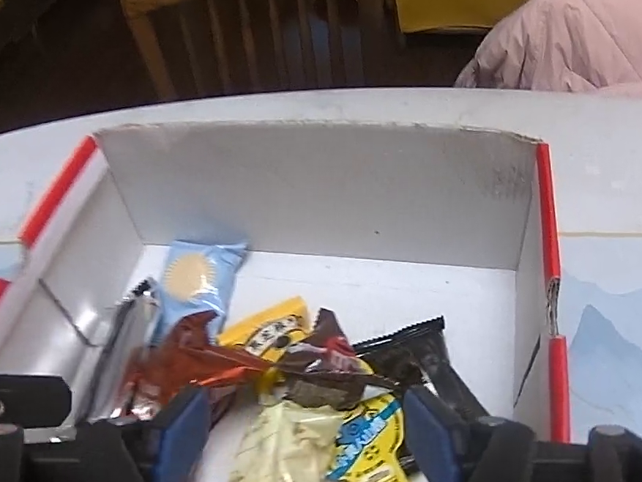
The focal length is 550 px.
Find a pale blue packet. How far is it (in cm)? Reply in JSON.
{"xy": [195, 282], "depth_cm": 35.6}
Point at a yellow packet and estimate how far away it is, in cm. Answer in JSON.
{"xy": [366, 464], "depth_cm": 26.1}
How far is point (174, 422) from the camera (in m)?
0.116
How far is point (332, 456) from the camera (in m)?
0.255
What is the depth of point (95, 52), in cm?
243.0
